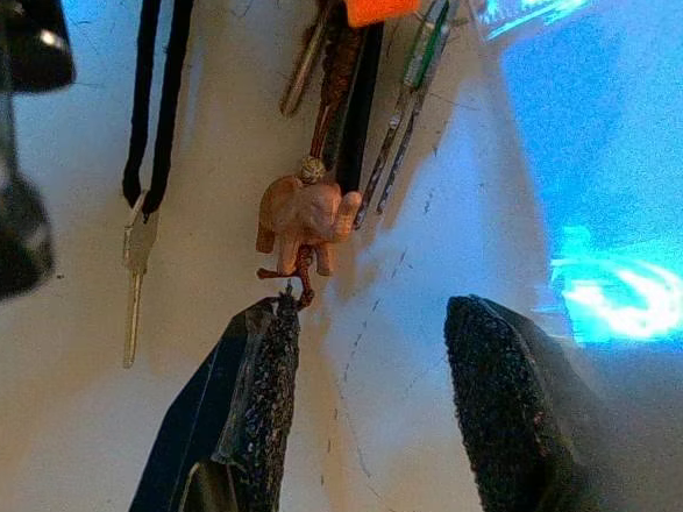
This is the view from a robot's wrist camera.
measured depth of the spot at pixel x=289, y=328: 9.9 centimeters
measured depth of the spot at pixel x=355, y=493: 13.7 centimeters
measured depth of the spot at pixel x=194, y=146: 12.0 centimeters
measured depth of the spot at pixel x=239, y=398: 7.3 centimeters
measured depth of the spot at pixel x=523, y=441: 7.3 centimeters
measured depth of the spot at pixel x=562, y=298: 11.1 centimeters
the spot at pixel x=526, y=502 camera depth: 7.2 centimeters
